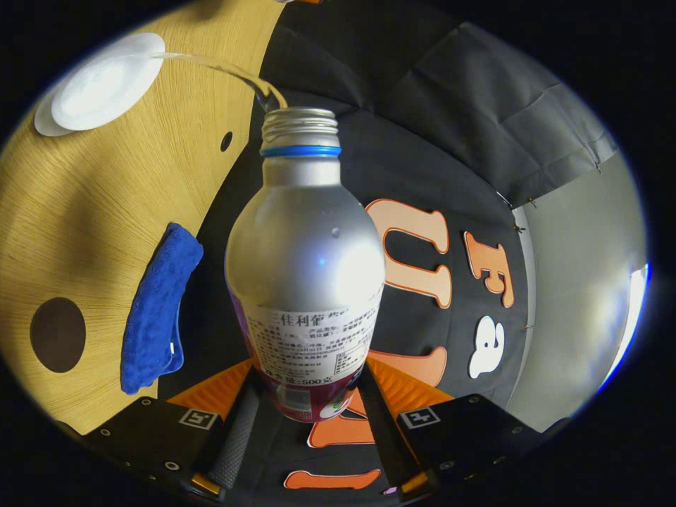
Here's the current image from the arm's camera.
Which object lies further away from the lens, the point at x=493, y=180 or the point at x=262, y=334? Depth comparison of the point at x=493, y=180 and the point at x=262, y=334: the farther is the point at x=493, y=180.
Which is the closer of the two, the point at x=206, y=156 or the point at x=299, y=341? Checking the point at x=206, y=156 against the point at x=299, y=341, the one with less depth is the point at x=299, y=341.
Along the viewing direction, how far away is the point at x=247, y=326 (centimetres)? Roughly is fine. In camera coordinates, the point at x=247, y=326 has a depth of 8 cm.
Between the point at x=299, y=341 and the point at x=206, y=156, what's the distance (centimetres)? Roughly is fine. Measured in 3D, the distance from the point at x=299, y=341 to the point at x=206, y=156 is 44 cm.
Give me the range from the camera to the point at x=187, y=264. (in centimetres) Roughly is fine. Along the camera's viewing axis, the point at x=187, y=264 is 37 cm out.
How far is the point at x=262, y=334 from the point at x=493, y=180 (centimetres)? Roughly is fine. Going straight from the point at x=262, y=334 to the point at x=493, y=180 covers 121 cm.
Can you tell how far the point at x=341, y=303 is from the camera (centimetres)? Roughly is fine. Seen from the camera, the point at x=341, y=303 lies at a depth of 7 cm.
